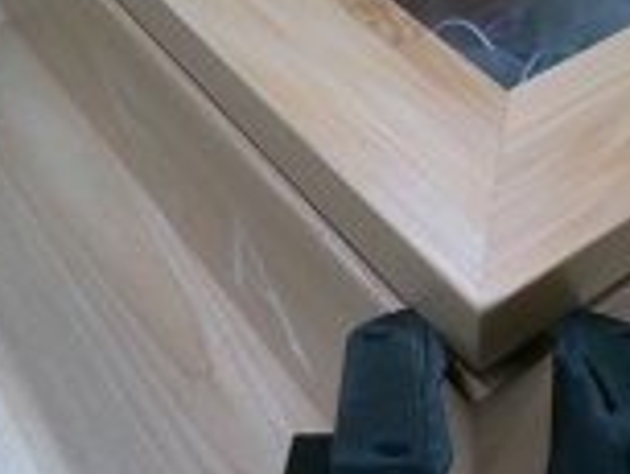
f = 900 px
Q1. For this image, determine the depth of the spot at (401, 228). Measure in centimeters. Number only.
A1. 8.9

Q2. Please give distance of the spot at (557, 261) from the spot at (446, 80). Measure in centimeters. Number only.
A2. 2.7

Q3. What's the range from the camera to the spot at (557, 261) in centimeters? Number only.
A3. 8.3

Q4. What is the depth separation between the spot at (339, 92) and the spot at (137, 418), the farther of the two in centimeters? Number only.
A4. 8.9

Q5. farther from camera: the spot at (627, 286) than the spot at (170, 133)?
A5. No

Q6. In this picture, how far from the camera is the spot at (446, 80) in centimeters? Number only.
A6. 10.1

